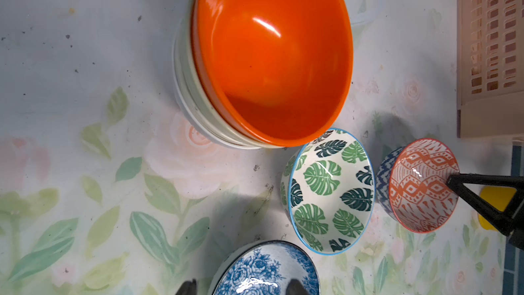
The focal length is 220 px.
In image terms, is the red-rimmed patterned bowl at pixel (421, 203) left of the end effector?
no
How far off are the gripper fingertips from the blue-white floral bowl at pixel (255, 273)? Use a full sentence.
The distance from the fingertips to the blue-white floral bowl at pixel (255, 273) is 161mm.
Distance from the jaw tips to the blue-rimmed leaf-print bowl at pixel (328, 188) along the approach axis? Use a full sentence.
Counting only the direction the gripper points, the blue-rimmed leaf-print bowl at pixel (328, 188) is ahead of the jaw tips by 173mm.
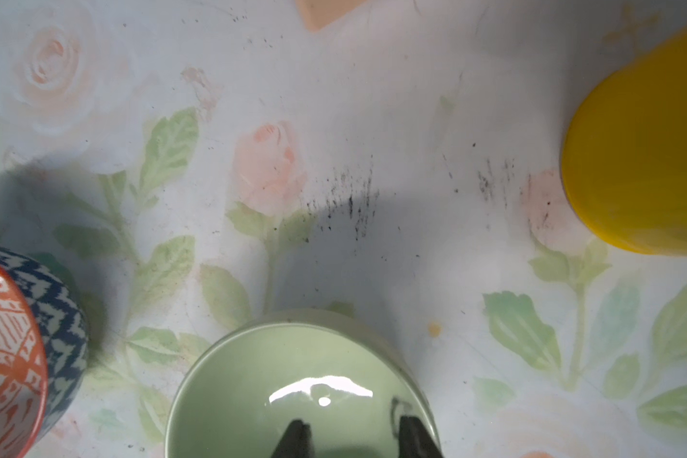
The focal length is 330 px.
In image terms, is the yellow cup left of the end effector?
no
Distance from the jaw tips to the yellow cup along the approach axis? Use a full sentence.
Counting only the direction the gripper points, the yellow cup is ahead of the jaw tips by 40mm.
